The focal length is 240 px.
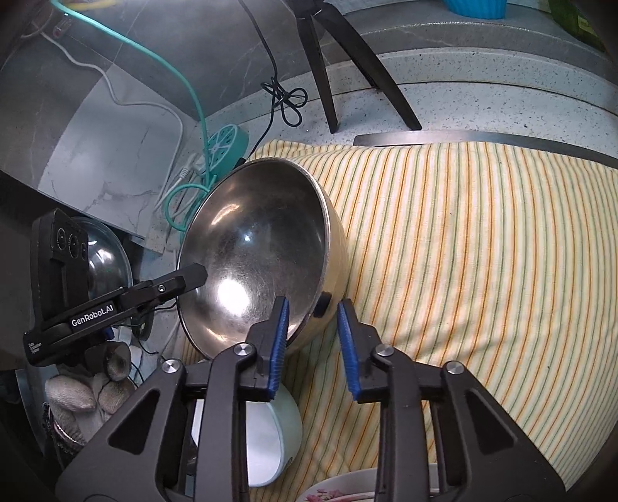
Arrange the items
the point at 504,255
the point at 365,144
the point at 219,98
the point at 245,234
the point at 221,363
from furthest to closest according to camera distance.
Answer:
the point at 219,98
the point at 365,144
the point at 245,234
the point at 504,255
the point at 221,363

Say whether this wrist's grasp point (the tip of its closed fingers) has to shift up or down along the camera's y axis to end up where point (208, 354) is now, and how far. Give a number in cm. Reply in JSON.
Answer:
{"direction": "down", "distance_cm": 3.8}

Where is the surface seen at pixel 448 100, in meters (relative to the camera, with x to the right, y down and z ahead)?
(0.165, -0.170, 0.208)

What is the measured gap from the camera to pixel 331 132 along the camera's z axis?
28.3 centimetres

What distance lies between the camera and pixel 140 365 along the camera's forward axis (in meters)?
0.369

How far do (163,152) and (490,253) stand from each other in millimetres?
560

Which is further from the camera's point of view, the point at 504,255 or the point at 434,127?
the point at 434,127

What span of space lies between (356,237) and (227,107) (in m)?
0.397

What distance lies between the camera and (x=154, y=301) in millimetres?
137

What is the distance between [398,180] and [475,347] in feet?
0.456

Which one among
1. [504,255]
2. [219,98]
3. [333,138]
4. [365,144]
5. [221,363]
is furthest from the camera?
[219,98]

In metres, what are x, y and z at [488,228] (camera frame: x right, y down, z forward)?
(0.124, -0.011, 0.131)

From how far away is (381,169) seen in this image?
0.634ft

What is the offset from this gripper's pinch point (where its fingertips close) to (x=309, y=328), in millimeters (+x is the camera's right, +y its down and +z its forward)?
(-1, 5, -17)

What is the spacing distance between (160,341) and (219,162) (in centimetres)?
34.0

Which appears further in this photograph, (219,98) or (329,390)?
(219,98)

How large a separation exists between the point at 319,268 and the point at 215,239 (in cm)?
10.2

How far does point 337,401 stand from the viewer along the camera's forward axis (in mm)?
146

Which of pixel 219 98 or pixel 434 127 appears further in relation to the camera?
pixel 219 98

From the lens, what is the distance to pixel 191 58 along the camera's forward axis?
0.276m

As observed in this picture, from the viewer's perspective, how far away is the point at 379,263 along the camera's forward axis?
0.545 feet

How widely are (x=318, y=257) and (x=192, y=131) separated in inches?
19.30

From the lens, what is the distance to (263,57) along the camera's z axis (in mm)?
272

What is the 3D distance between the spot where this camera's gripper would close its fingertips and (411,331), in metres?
0.069

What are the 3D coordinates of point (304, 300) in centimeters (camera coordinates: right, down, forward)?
(-0.4, 3.7, 15.3)

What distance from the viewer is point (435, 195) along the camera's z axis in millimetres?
160

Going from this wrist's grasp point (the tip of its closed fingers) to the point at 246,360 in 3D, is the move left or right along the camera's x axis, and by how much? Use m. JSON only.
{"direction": "left", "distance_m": 0.023}
